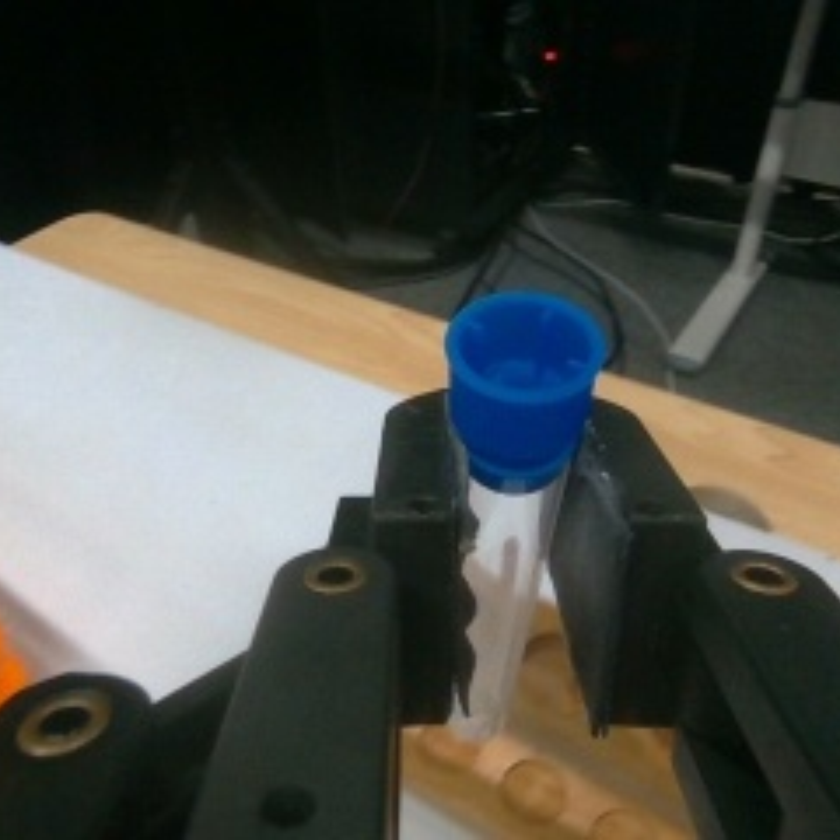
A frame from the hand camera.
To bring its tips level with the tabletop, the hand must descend 18 cm.
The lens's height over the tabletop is 26 cm.
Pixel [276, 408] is 0 cm above the tabletop.
